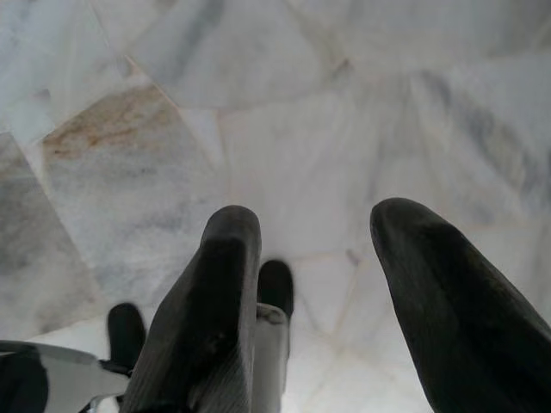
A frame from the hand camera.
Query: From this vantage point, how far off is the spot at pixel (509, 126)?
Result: 64.4cm
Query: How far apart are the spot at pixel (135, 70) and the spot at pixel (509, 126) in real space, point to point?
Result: 72.7cm
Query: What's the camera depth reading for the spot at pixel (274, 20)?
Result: 68.1cm
